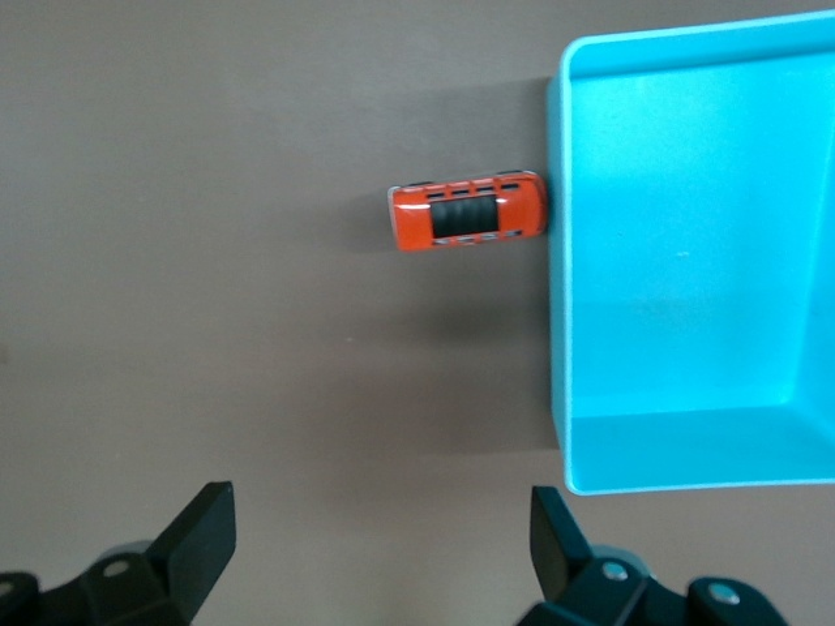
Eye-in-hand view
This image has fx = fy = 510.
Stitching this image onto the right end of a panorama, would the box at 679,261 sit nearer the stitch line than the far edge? no
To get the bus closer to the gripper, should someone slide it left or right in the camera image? left
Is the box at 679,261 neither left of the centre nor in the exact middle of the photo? yes
